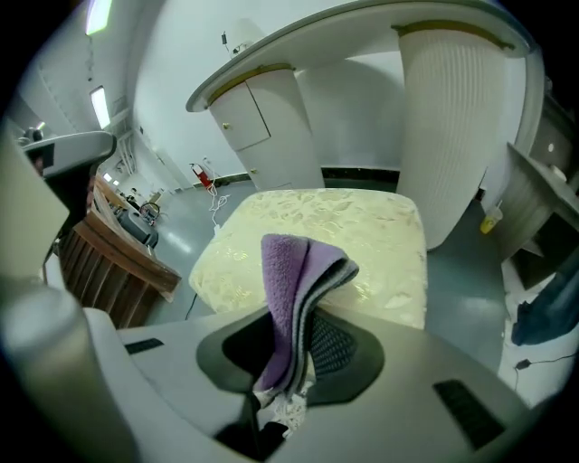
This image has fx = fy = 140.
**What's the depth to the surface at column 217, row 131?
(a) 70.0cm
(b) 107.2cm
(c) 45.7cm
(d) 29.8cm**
(b)

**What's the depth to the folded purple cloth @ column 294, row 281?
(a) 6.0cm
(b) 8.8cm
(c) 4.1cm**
(b)

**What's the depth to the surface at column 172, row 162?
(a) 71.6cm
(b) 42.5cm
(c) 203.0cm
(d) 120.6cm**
(c)

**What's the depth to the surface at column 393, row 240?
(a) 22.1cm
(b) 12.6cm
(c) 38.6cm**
(b)

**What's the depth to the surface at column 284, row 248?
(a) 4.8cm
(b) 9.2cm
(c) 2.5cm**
(b)

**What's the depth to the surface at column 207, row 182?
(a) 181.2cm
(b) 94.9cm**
(a)

